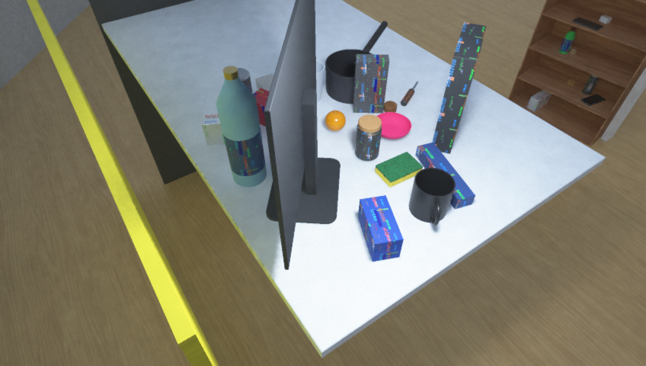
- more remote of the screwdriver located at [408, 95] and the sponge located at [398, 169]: the screwdriver
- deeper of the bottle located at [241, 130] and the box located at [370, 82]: the box
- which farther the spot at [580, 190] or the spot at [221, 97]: the spot at [580, 190]
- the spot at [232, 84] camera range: 863 mm
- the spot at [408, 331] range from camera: 1761 mm
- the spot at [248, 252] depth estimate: 2038 mm
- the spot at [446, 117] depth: 1056 mm
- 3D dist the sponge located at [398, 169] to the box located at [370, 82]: 287 mm
